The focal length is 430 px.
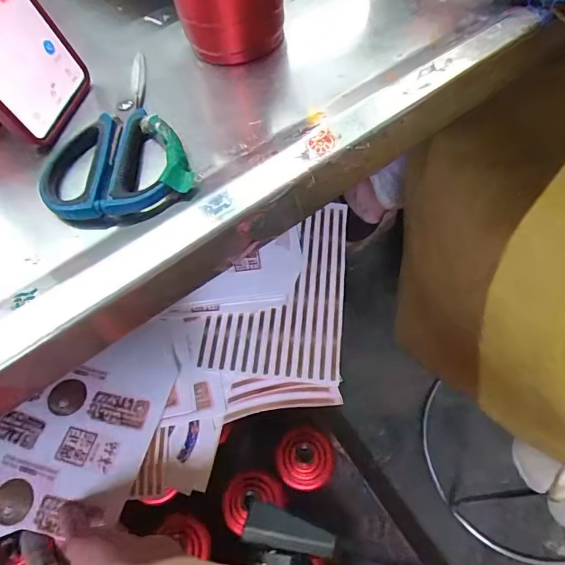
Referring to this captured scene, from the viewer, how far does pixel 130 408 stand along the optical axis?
439 mm

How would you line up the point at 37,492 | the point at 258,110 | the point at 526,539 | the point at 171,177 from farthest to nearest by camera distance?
the point at 526,539 > the point at 37,492 > the point at 258,110 > the point at 171,177

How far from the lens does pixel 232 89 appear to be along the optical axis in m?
0.32

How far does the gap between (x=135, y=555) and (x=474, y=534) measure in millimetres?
674

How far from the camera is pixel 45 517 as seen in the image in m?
0.39

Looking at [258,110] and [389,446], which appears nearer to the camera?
[258,110]

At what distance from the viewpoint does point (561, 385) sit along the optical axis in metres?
0.33

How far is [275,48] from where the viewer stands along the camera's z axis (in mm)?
331

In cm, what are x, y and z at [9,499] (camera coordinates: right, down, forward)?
(-25.3, 20.1, 40.1)

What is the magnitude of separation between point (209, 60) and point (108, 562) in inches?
14.77

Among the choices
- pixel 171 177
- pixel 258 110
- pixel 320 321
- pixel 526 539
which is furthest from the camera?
pixel 526 539

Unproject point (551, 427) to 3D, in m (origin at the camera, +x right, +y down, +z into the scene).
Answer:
(0.212, 0.115, 0.343)

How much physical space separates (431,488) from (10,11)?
2.950ft

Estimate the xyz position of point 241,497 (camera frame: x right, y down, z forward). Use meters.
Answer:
(-0.055, 0.283, 0.570)

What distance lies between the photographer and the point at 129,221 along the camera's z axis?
262mm

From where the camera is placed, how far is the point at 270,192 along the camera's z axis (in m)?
0.26

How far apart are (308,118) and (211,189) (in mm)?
81

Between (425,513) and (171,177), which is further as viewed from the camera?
(425,513)

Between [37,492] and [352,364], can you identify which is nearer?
[37,492]

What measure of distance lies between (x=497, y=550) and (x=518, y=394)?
55.6 cm

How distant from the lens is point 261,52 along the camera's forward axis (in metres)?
0.33

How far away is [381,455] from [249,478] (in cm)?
36.3

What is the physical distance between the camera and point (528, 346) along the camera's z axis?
35.1 centimetres
